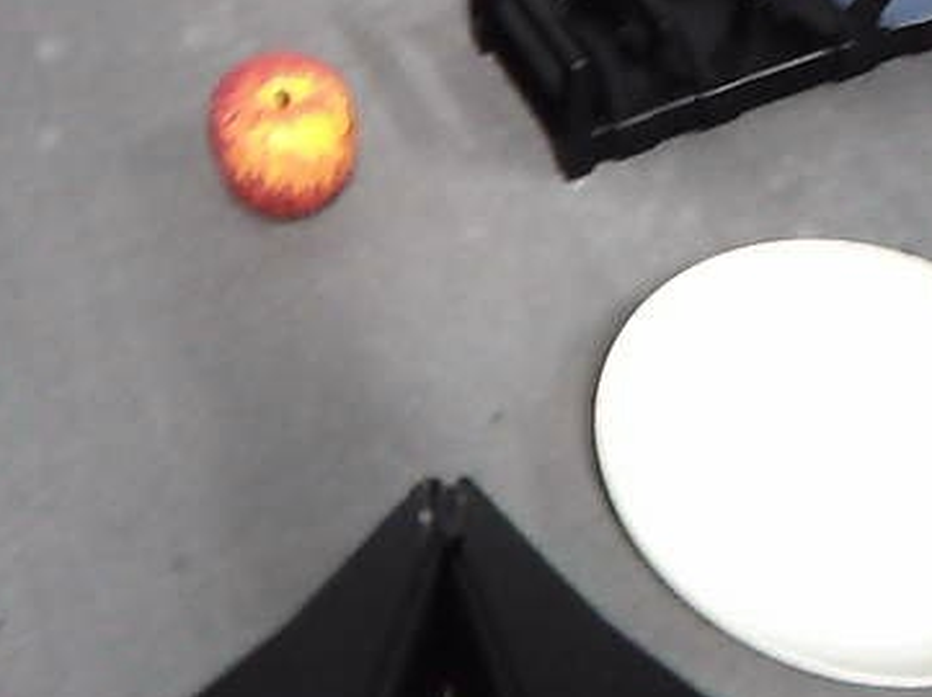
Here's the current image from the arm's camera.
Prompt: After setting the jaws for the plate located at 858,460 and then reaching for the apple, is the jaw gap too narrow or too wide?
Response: too wide

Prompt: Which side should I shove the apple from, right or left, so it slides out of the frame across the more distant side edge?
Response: left

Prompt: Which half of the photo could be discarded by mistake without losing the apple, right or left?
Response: right

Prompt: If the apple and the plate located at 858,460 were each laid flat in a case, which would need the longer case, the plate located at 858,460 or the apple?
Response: the plate

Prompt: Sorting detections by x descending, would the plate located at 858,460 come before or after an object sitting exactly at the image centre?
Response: before

